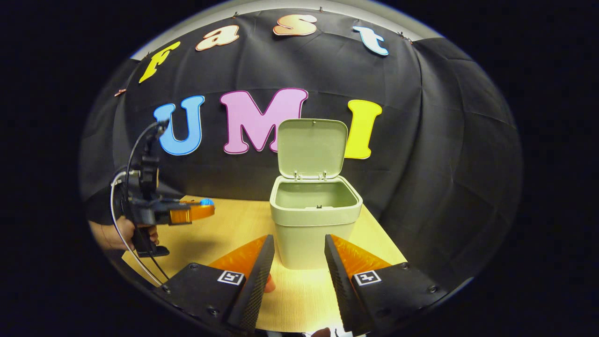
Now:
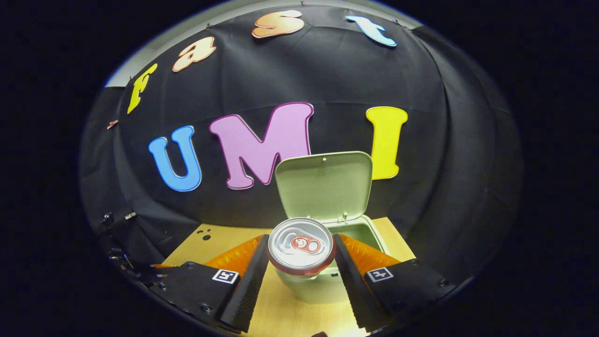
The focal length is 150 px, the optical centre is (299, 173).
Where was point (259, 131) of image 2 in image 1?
[262, 106]
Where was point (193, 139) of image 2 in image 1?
[202, 107]
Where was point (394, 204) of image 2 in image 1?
[366, 187]
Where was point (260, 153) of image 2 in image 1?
[259, 123]
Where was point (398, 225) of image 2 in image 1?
[371, 207]
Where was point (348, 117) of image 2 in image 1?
[333, 104]
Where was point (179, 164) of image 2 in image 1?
[182, 129]
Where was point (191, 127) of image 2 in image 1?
[202, 97]
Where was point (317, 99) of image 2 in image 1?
[312, 88]
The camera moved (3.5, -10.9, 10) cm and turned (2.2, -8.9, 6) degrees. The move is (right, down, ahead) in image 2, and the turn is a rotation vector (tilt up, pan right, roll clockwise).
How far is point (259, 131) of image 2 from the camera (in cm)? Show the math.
In image 1: (262, 106)
Lens distortion: too large to triangulate
Estimated depth ≈ 43.6 cm
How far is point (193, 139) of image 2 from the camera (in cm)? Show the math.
In image 1: (202, 107)
Lens distortion: too large to triangulate
Estimated depth ≈ 44.6 cm
